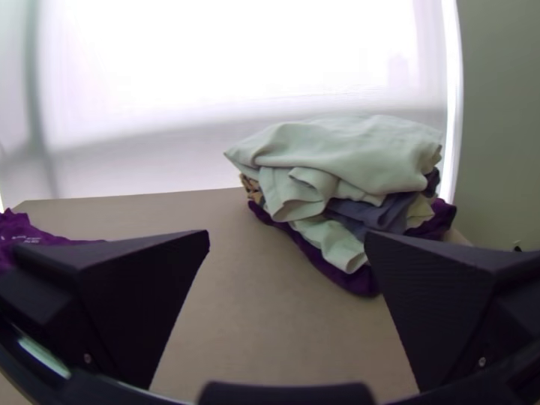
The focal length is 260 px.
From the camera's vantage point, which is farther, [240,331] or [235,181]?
[235,181]

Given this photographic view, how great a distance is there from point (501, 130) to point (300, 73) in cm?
59.5

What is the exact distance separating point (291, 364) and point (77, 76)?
0.841 meters

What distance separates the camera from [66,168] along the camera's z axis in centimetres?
65.4

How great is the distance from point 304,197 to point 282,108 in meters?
0.364

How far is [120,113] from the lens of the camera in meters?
0.587

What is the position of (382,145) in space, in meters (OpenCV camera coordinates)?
(0.124, -0.060, 0.258)

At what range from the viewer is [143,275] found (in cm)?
6.6

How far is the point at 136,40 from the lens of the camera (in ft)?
1.653

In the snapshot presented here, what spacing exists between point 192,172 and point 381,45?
0.592 metres

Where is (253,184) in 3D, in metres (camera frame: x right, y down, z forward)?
(-0.028, -0.030, 0.426)

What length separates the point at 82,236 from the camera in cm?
40.5

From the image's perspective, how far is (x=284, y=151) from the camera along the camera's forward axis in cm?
34.3

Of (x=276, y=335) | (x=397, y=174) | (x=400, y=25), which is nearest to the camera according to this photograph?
(x=276, y=335)

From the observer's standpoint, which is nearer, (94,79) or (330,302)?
(330,302)

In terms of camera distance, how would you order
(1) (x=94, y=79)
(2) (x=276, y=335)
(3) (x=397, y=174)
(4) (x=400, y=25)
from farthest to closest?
(1) (x=94, y=79) > (4) (x=400, y=25) > (3) (x=397, y=174) > (2) (x=276, y=335)

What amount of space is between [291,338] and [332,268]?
0.096 m

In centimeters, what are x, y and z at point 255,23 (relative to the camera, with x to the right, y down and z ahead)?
(-4.2, -41.4, 49.6)

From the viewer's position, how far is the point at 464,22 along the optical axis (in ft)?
1.388

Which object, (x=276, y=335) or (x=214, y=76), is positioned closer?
(x=276, y=335)

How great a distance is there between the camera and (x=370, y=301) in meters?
0.236

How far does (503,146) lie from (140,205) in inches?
37.47

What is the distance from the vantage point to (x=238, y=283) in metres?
0.291
